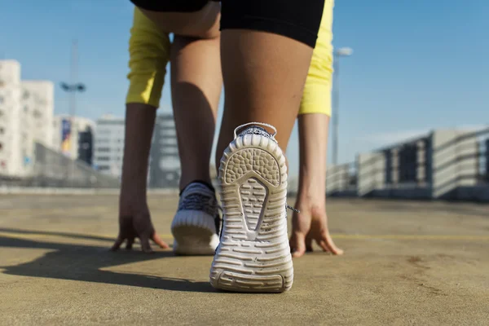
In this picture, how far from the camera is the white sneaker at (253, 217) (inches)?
Around 45 inches.
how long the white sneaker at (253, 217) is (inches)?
Around 10 inches.
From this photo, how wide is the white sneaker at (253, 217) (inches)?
Around 4 inches.
